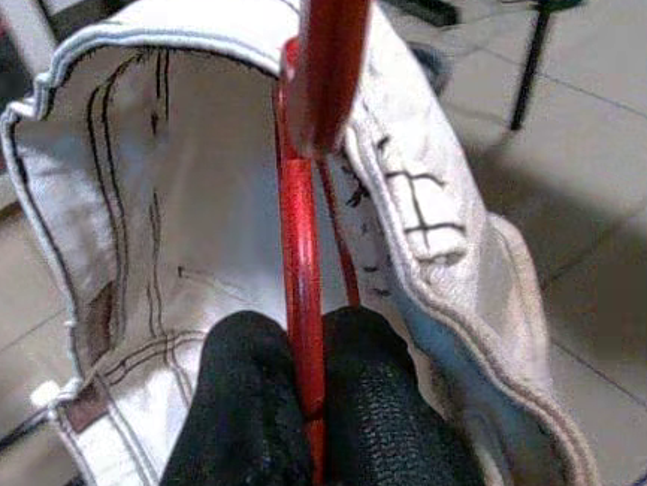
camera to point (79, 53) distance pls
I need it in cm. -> 10.5
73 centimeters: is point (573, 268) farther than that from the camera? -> yes
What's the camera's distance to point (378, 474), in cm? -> 6.1
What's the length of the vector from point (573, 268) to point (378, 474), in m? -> 1.061
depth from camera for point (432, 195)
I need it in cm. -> 9.1
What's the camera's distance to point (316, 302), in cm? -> 7.7
